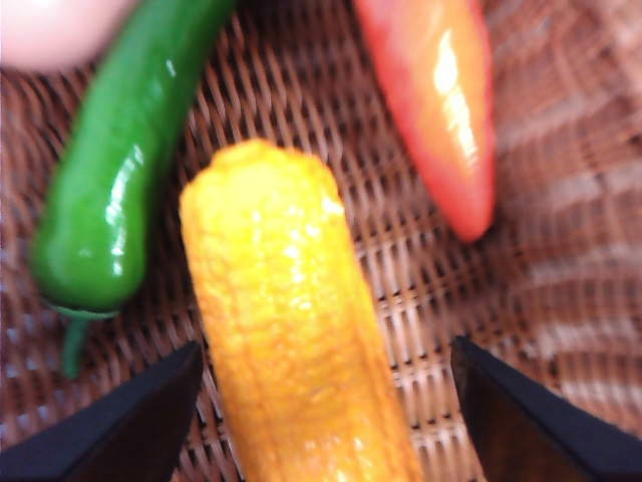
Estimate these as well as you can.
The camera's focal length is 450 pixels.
the green pepper distance from fingertips ... 0.076 m
offset from gripper axis to the corn ... Left by 0.009 m, up by 0.012 m
gripper-frame vertical shift to the red-orange carrot ... Up by 0.063 m
the red-orange carrot lateral offset relative to the gripper ... Right by 0.031 m
jaw tips to the red-orange carrot forward along the gripper's axis ... 0.035 m
the corn depth value ... 0.110 m
